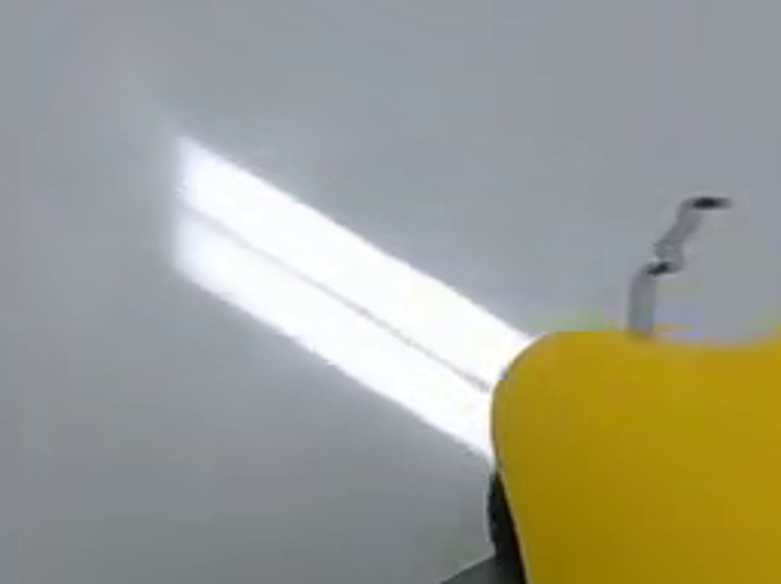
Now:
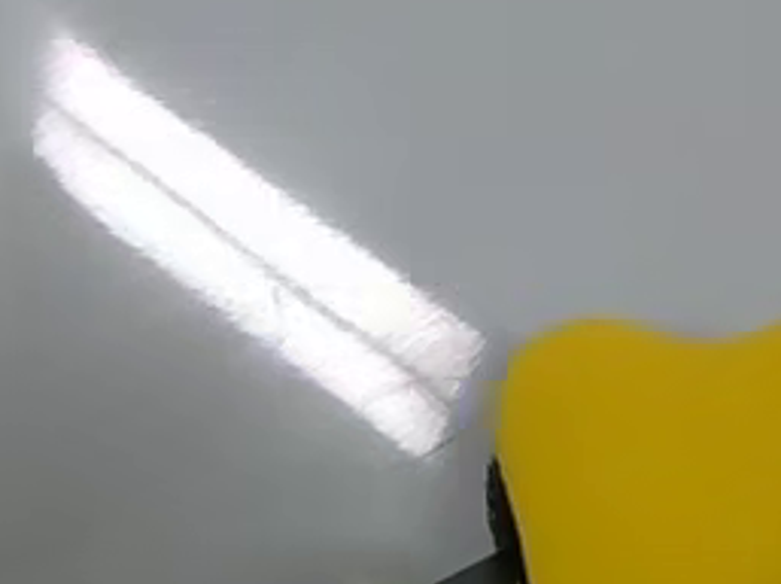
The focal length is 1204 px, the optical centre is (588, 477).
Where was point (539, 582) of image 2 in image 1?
on the gripper
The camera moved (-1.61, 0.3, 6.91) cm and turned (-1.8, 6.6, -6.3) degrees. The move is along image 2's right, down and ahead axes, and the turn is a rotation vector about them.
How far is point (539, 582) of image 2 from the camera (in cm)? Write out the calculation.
Same point in image 1: it moves with the camera, so can't triangulate
Depth by eye ≈ 8.9 cm
